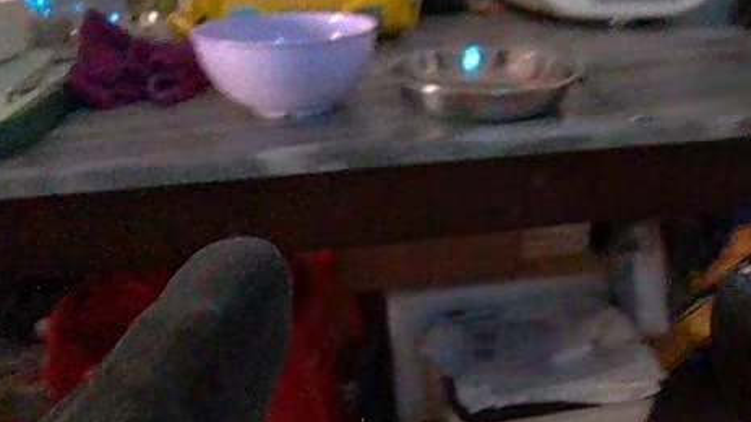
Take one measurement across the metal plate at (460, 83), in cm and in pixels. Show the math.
True span ≈ 12.8 cm
Opposite edges: (399, 81), (567, 87)
Span in the image = √((567 − 399)² + (87 − 81)²) = 168 px
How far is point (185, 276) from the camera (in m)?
0.08
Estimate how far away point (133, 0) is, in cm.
94.6
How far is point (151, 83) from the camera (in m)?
0.57
